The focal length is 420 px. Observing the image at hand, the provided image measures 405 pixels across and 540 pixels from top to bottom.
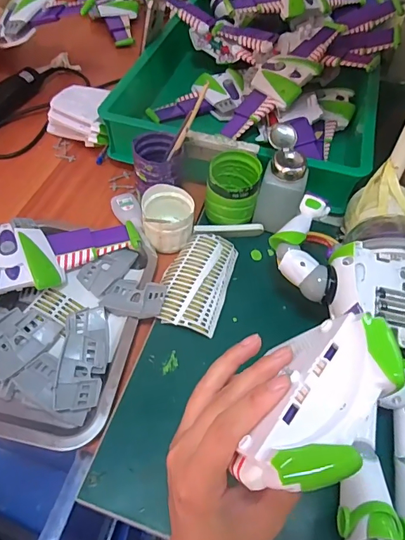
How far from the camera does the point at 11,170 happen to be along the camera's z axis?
0.596 meters

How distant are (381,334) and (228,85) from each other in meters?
0.574

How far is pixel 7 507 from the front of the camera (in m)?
0.705

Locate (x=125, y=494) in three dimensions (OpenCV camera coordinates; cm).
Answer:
(-6.7, 19.4, 36.7)

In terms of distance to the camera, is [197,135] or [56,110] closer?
[197,135]

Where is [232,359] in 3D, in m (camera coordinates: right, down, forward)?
(0.018, 0.054, 0.258)

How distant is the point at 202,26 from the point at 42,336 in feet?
1.978

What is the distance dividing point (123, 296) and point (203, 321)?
9.9cm

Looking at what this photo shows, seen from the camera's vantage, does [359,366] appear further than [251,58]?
No

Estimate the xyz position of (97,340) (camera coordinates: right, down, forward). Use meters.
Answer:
(-0.109, 0.073, 0.434)

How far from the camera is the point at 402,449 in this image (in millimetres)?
371

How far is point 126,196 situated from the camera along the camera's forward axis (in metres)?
0.558

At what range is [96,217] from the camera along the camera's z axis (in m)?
0.563

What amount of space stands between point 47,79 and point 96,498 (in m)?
0.682

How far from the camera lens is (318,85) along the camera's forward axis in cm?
73.6

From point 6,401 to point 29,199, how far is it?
0.940ft

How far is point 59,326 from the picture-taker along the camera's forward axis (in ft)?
1.470

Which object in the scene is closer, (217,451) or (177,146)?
(217,451)

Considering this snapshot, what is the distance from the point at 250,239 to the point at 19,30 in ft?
1.633

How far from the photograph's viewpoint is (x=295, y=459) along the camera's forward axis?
185mm

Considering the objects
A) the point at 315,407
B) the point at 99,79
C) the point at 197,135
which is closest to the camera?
the point at 315,407

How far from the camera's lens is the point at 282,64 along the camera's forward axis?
0.633 m

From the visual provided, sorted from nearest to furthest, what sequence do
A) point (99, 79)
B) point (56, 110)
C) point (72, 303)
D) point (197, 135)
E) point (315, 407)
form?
point (315, 407)
point (72, 303)
point (197, 135)
point (56, 110)
point (99, 79)
